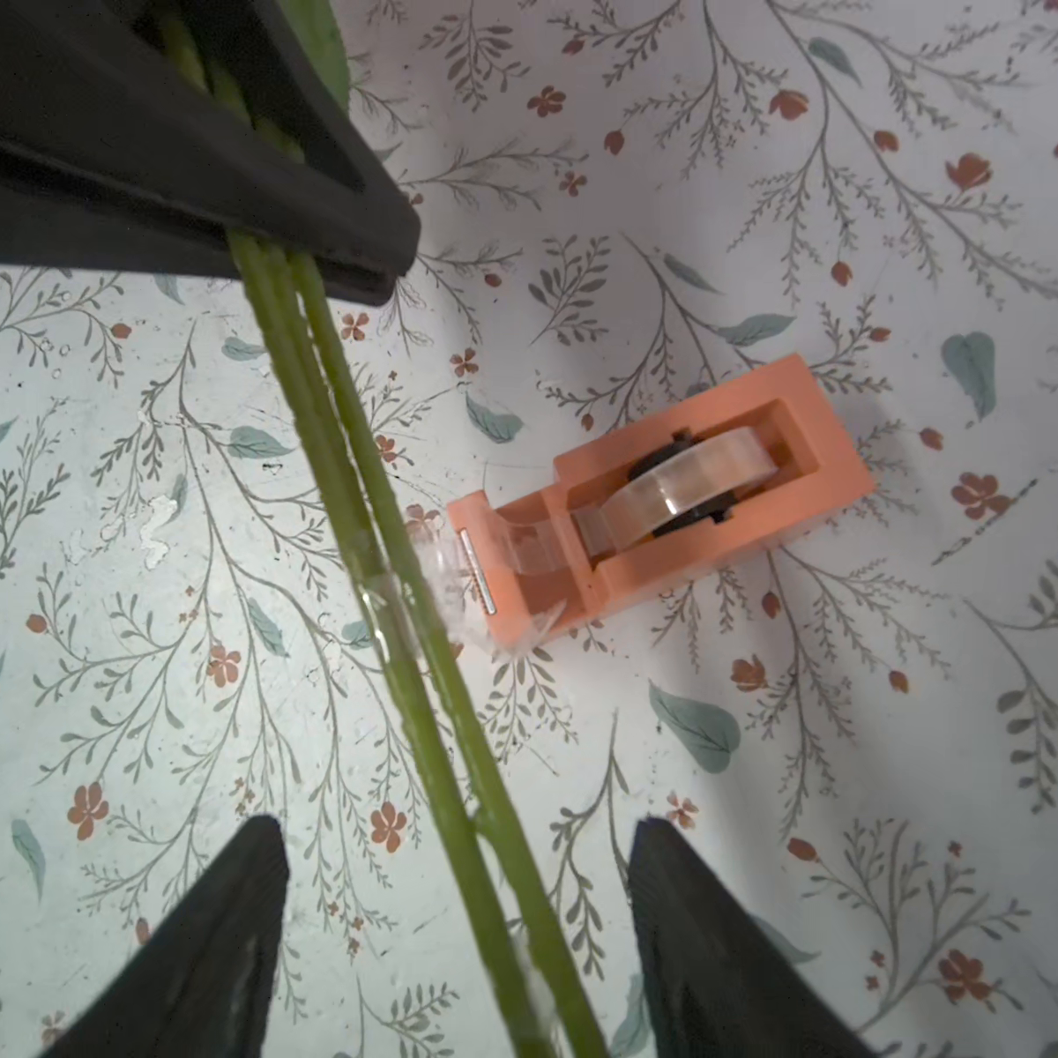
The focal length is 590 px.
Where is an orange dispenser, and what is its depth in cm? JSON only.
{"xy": [820, 475], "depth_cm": 16.5}
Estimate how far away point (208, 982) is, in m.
0.07
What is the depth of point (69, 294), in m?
0.30
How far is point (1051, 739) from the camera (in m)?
0.19
